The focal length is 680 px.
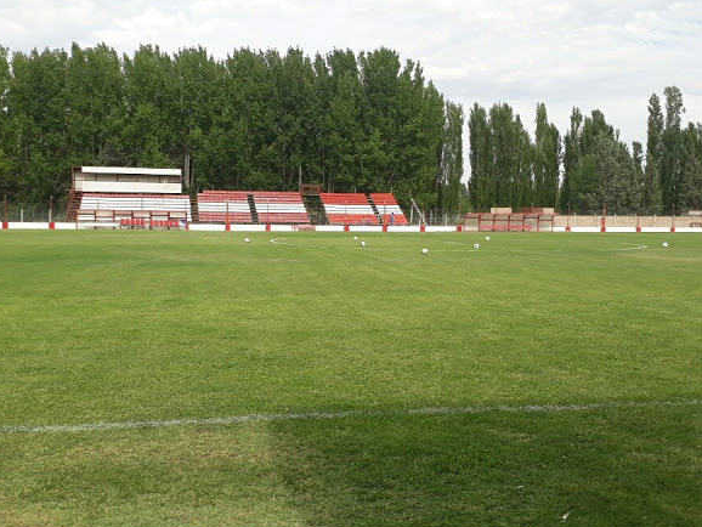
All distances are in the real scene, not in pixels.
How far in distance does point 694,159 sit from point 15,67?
69530 millimetres

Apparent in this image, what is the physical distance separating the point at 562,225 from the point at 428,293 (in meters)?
53.7

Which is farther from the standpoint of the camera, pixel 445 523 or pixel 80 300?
pixel 80 300

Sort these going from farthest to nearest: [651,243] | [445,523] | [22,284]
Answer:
[651,243], [22,284], [445,523]

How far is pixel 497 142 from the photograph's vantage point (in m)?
73.2

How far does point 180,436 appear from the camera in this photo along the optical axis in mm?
4573

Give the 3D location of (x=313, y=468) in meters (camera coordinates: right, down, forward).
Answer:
(-0.22, 1.21, 4.04)

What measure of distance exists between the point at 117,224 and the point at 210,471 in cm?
5146

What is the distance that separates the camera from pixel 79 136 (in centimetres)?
6187

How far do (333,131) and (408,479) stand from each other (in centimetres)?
6118

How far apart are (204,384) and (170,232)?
38042 mm

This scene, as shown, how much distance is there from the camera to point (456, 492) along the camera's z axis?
12.1ft

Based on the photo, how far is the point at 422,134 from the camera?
64.9 meters

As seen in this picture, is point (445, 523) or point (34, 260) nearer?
point (445, 523)

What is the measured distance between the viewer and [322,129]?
210ft

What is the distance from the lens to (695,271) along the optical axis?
17.4 meters

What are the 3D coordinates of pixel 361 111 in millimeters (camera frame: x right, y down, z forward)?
(996, -14689, 65443)

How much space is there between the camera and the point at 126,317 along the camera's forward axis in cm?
933

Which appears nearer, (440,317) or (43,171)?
(440,317)

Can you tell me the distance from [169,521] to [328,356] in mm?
3721

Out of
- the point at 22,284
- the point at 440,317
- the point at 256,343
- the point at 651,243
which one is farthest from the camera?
the point at 651,243

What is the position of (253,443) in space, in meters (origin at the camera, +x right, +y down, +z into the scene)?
(-0.64, 1.17, 4.43)

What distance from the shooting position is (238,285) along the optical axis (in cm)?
1328
